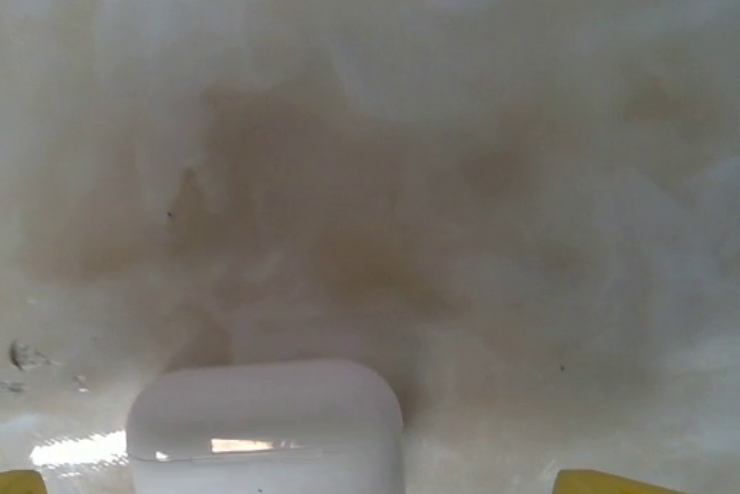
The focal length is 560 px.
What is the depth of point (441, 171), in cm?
11.8
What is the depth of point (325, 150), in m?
0.119
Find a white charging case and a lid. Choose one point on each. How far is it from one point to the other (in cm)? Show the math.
White charging case: pixel (269, 461), depth ~ 11.2 cm
Lid: pixel (332, 405), depth ~ 11.3 cm
Gap across the image ~ 1.7 cm
Depth gap = 11.3 - 11.2 = 0.1 cm
Total distance = sqrt(gap across the image**2 + depth gap**2) = sqrt(1.7**2 + 0.1**2) = 1.7 cm
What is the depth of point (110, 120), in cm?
12.2
